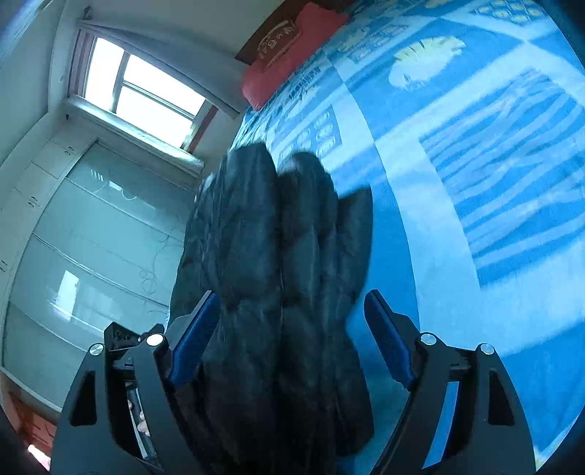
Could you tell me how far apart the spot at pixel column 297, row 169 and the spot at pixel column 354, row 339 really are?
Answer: Straight line: 14 centimetres.
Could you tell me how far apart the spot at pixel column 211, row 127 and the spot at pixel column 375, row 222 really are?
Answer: It's about 212 centimetres.
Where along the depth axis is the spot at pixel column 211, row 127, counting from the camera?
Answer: Somewhere near 184 centimetres.
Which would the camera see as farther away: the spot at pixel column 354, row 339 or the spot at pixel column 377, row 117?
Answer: The spot at pixel column 377, row 117 is the more distant one.
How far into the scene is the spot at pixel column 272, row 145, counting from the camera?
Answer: It's roughly 55 centimetres from the lens.
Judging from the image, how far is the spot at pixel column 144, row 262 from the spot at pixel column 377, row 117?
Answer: ~225 centimetres
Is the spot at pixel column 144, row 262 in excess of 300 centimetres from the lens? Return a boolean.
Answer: false
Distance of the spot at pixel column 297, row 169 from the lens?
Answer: Estimated at 18 centimetres.
